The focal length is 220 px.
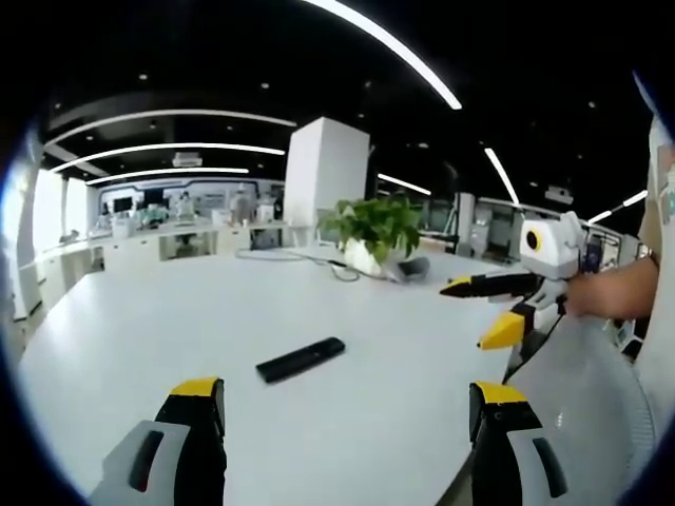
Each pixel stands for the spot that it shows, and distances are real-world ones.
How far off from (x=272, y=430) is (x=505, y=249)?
18.631 ft

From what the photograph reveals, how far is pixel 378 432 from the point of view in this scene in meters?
0.202

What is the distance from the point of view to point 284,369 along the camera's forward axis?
285 millimetres

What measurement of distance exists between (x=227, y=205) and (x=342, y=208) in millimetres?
4580

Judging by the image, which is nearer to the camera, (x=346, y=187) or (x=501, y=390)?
(x=501, y=390)

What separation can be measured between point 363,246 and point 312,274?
21.4 centimetres

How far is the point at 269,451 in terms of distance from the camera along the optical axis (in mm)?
160

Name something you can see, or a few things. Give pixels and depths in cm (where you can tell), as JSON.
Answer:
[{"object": "white table", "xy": [148, 327]}, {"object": "cable", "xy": [289, 257]}, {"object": "black remote control", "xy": [301, 358], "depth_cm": 31.3}, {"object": "potted plant", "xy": [373, 235], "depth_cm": 77.0}]

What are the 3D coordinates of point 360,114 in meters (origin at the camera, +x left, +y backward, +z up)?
(-0.157, -2.866, 2.476)

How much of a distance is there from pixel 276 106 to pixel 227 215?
1.907 metres

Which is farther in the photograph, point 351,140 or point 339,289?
point 351,140

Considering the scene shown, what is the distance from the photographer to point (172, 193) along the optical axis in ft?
11.635

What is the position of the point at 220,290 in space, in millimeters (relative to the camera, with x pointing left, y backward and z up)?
(362, -551, -51)

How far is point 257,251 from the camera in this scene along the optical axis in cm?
109.6

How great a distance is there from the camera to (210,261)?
2.694ft

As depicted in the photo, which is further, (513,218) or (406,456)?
(513,218)

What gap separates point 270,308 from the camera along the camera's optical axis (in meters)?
0.490

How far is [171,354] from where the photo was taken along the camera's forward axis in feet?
0.858
